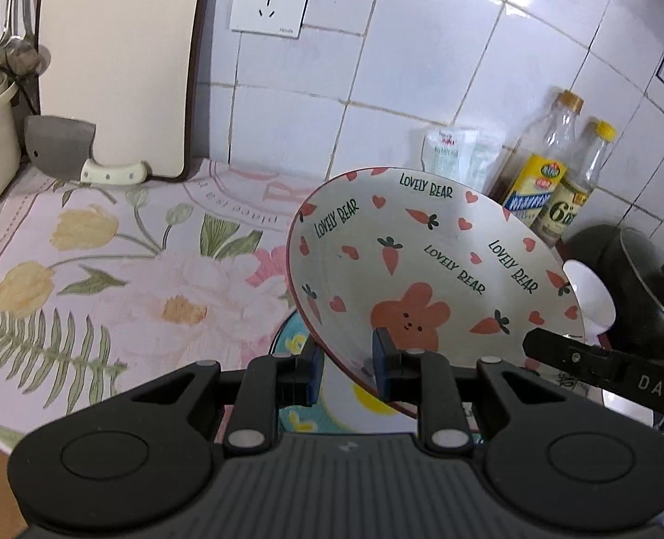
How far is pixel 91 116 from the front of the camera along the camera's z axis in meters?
0.361

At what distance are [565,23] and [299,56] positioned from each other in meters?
0.363

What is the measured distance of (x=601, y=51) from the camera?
0.303 meters

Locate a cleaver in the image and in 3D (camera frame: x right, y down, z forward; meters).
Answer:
(63, 142), at (-0.397, -0.180, 0.368)

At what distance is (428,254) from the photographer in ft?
0.762

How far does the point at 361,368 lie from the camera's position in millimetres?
141

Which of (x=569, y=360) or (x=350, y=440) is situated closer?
(x=350, y=440)

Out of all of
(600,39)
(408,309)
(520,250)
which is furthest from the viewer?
(600,39)

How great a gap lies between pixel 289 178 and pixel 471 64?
30.3 centimetres

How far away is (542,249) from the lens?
0.222 m

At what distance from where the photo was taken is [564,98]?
1.150ft

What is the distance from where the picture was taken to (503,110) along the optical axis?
40.7 centimetres

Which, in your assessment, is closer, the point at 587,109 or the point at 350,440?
the point at 350,440

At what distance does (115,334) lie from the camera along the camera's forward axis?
28.7 cm

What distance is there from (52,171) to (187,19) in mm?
308

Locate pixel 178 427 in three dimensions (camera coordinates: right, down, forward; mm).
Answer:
(-32, 33, 62)

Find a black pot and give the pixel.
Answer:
(645,286)

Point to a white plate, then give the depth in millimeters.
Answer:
(435, 259), 232 millimeters

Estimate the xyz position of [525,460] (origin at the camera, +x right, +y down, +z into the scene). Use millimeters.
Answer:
(35, 35, 49)

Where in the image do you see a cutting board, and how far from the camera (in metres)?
[118,63], 0.319 metres

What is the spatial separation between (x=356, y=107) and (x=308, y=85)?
0.070 meters
